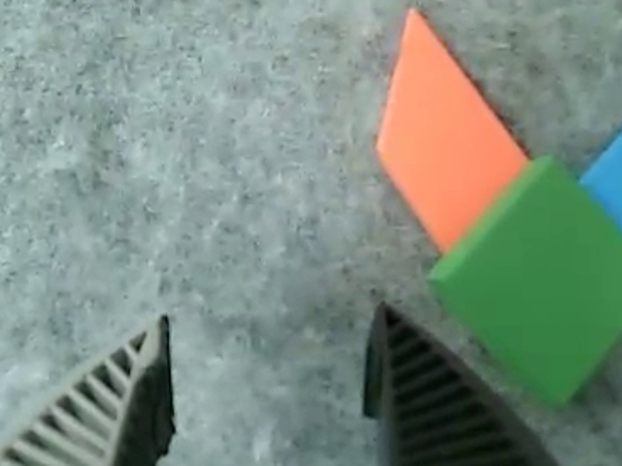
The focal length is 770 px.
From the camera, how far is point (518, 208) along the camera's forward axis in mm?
139

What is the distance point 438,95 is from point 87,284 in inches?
3.04

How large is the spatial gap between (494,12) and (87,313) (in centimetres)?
10.1

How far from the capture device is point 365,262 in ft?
0.500

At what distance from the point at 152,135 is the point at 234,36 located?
0.027 metres

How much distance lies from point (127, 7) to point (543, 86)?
0.280 ft

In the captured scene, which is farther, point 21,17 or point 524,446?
point 21,17

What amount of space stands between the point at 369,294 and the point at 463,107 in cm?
4.0

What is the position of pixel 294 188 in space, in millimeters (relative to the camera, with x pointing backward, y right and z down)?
(-154, -3, -9)

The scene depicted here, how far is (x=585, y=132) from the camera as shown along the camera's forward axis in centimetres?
15.5

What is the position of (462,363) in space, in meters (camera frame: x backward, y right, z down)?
(-0.112, 0.021, 0.019)

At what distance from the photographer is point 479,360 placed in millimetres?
151

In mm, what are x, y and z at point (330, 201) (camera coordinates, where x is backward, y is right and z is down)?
(-154, 4, -6)

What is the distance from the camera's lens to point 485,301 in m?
0.138

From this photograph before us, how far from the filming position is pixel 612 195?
0.143 meters

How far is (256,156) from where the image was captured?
6.05 inches

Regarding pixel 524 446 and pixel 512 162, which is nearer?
pixel 524 446

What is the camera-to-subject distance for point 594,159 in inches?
6.06

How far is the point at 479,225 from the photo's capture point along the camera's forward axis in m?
0.141

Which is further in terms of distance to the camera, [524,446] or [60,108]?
[60,108]

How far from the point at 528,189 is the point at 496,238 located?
0.010m
